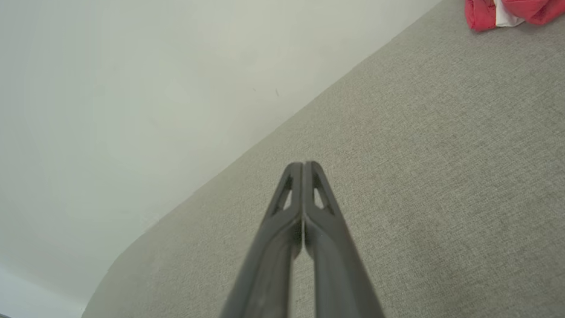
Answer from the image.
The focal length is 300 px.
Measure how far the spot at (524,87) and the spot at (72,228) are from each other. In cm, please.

112.5

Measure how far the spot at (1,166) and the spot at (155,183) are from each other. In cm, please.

40.9

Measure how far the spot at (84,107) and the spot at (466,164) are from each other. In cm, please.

79.3

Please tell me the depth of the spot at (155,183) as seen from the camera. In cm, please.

82.3

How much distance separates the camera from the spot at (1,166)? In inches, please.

32.6

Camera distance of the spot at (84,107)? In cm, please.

71.9

